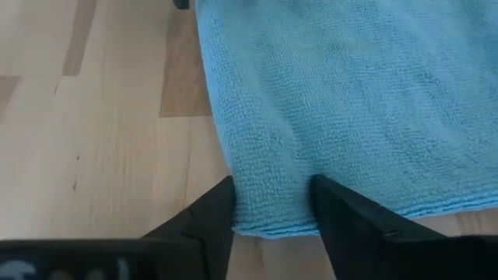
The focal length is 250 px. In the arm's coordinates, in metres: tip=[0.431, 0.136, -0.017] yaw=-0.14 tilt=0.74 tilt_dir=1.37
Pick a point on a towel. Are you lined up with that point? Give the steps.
Towel: pixel (353, 81)
Spot straight below the gripper: (274, 184)
Error right in the picture ≈ 0.038 m
Error up in the picture ≈ 0.047 m
Picture right, in the arm's axes = (cos(yaw), sin(yaw)) = (cos(-0.14), sin(-0.14)) = (0.990, -0.140)
Picture up, in the arm's axes = (-sin(yaw), cos(yaw)) = (0.140, 0.990)
Move = error right × picture right + error up × picture up = 0.038 × (0.990, -0.140) + 0.047 × (0.140, 0.990) = (0.044, 0.041) m
New position = tip + move = (0.431, 0.136) + (0.044, 0.041) = (0.475, 0.177) m
Distance to move = √(0.044² + 0.041²) = 0.060 m
Lined up (within 0.02 m)? 0.060 ≥ 0.02, so no
